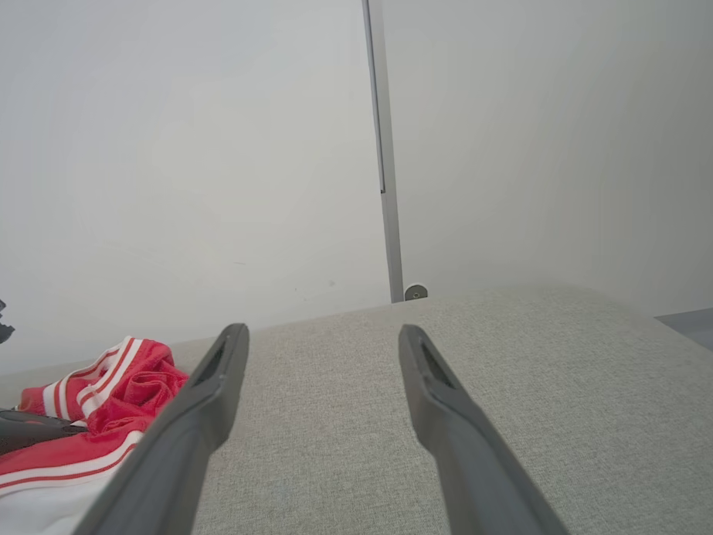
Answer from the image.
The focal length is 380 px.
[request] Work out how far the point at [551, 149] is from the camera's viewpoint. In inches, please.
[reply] 25.1
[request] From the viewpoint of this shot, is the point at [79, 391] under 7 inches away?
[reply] no
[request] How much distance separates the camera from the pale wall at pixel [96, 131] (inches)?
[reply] 20.0
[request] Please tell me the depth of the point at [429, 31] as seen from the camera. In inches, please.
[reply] 21.6
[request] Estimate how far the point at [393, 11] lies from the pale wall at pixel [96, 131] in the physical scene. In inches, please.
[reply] 17.9
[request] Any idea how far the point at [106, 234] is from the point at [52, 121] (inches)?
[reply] 6.9
